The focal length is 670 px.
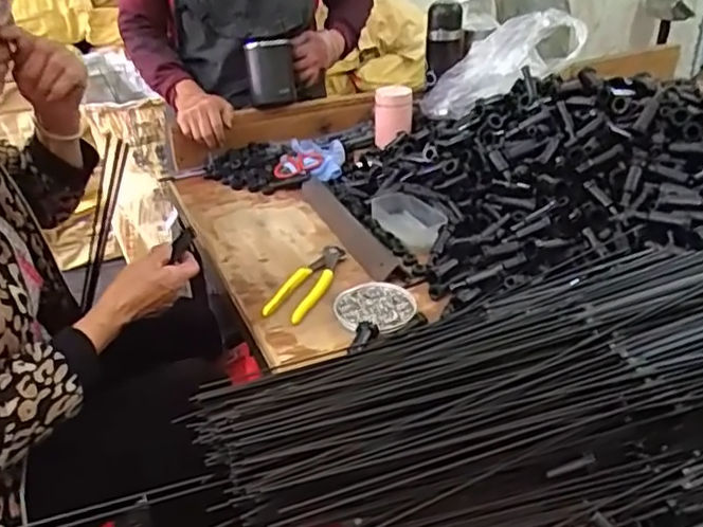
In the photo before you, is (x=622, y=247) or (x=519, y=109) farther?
(x=519, y=109)

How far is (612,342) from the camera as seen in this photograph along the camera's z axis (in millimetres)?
558

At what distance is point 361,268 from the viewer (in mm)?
843

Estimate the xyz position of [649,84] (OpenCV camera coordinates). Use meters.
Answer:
(0.405, -0.245, 0.935)

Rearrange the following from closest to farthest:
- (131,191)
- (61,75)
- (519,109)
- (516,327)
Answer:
(516,327) < (61,75) < (519,109) < (131,191)

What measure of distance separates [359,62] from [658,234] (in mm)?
1620

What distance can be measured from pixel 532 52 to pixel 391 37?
120.9cm

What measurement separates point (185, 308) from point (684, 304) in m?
0.664

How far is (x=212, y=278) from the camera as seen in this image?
4.752 ft

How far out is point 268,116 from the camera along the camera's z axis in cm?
118.6

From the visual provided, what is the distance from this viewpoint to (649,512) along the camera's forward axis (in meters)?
0.482

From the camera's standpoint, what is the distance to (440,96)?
1.167m

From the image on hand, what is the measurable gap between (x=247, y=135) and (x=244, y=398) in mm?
668

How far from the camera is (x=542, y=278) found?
0.740m

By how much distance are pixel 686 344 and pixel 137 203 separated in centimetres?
174.1

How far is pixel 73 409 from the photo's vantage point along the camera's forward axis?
0.684 meters

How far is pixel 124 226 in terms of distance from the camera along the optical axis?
2.073 meters

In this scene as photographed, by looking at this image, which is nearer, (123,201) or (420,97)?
(420,97)

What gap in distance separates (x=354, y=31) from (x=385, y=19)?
942 millimetres

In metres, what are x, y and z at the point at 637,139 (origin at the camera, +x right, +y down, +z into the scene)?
(0.358, -0.156, 0.858)

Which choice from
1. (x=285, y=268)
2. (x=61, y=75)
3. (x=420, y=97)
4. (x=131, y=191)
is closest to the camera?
(x=61, y=75)

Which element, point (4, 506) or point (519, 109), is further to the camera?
point (519, 109)

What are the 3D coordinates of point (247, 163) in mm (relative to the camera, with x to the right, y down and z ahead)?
(-178, -170, 1128)
